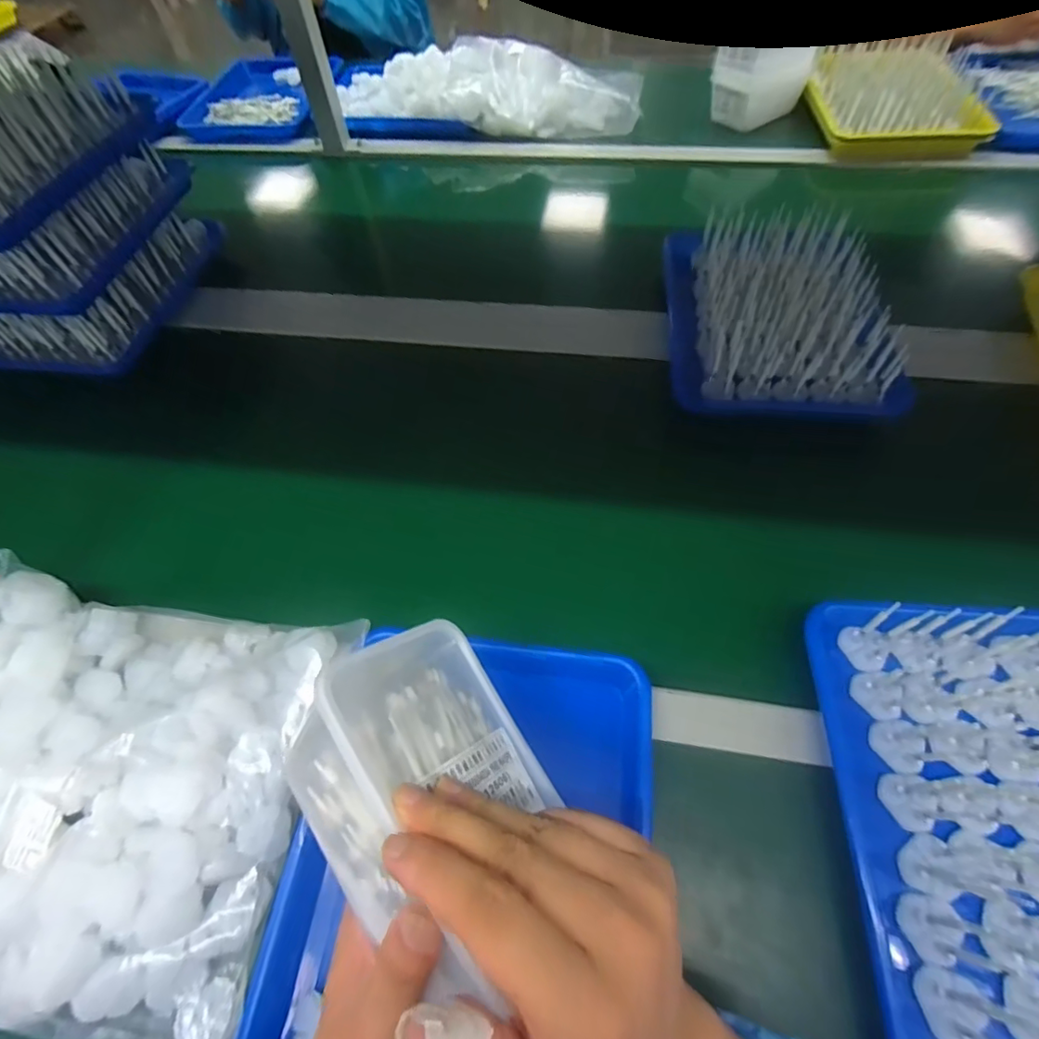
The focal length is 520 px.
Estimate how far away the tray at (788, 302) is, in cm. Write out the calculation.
Opposite edges: (667, 342), (902, 344)
Physical span ≈ 28.1 cm
Span in pixels = √((902 − 667)² + (344 − 342)²) = 235 px
Distance from the camera = focal length × physical span ÷ span in pixels = 520 × 28.1 ÷ 235 = 62.2 cm
